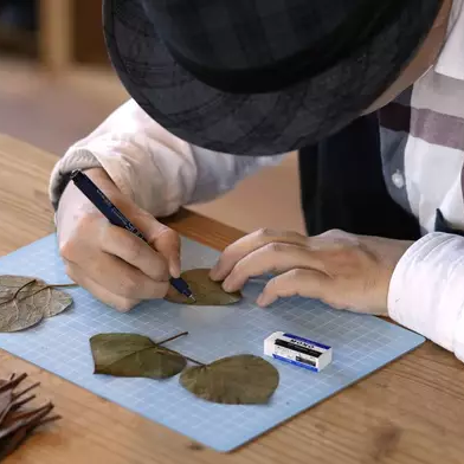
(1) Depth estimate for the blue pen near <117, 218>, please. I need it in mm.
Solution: 1641 mm
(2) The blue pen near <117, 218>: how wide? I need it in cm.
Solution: 1.2 cm
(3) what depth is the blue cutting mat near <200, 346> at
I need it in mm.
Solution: 1533 mm
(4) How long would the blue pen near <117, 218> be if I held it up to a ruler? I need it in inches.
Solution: 5.9 in
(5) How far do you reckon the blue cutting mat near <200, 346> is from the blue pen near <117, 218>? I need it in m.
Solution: 0.162 m
